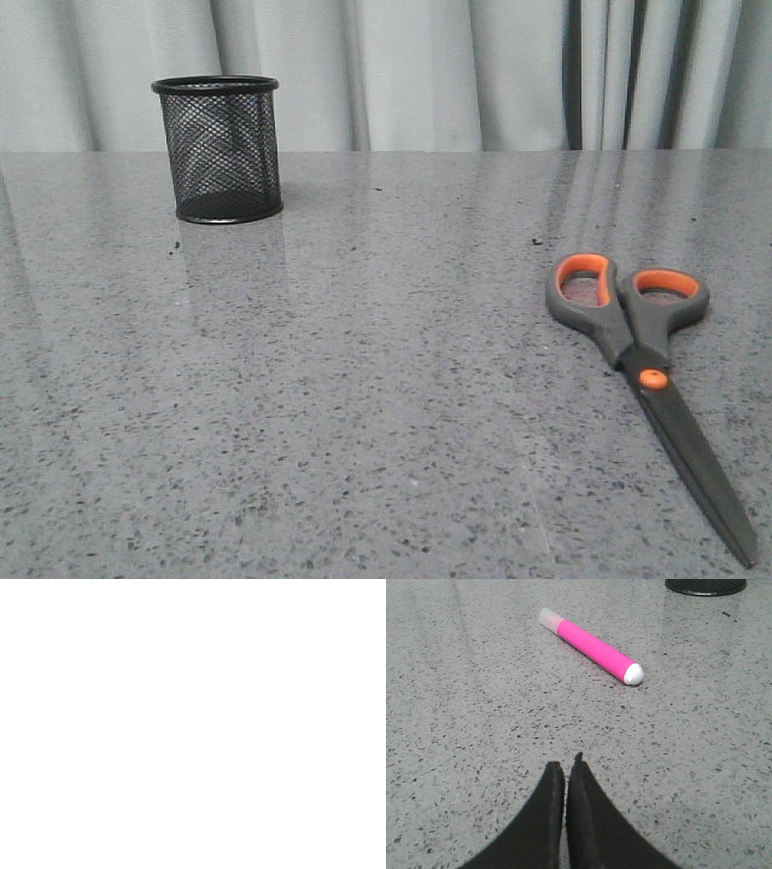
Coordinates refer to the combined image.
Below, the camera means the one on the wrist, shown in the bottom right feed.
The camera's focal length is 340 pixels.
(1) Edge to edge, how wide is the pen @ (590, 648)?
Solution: Approximately 1.6 centimeters
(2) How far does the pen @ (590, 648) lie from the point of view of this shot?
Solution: Approximately 25.7 centimeters
